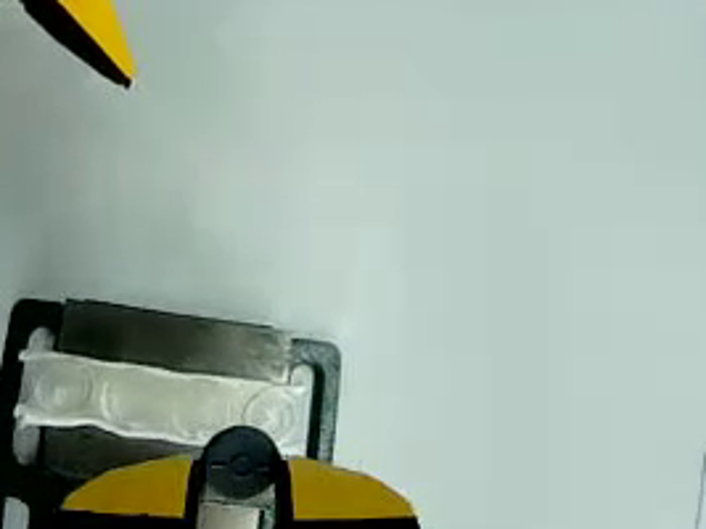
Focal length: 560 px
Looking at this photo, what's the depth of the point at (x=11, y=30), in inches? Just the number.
8.9

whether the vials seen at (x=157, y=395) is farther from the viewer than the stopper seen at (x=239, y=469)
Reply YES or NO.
YES

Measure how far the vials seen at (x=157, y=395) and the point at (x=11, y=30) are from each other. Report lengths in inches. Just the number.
8.0

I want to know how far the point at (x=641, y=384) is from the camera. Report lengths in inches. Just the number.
11.5

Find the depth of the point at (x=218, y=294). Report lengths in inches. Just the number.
9.0

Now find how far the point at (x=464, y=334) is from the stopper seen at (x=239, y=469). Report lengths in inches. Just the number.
6.3

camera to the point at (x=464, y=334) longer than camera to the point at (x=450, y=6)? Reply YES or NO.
NO

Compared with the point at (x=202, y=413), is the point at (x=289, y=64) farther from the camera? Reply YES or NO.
YES

